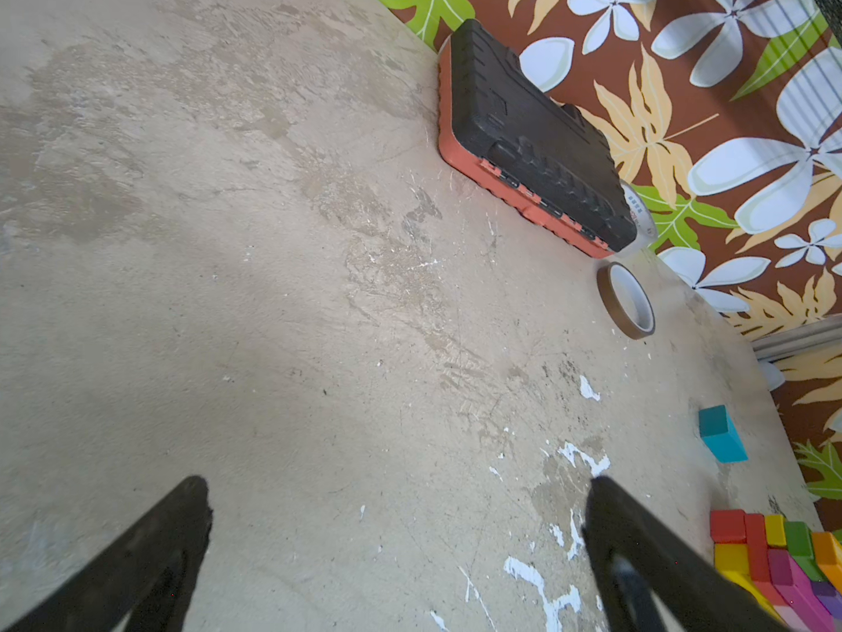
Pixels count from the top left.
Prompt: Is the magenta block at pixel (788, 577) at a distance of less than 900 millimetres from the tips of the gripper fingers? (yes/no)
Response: Yes.

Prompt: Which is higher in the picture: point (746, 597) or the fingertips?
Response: The fingertips.

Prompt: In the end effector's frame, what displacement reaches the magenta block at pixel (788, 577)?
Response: Right by 333 millimetres, down by 270 millimetres and forward by 123 millimetres.

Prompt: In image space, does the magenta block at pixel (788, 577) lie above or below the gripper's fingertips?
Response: Below.

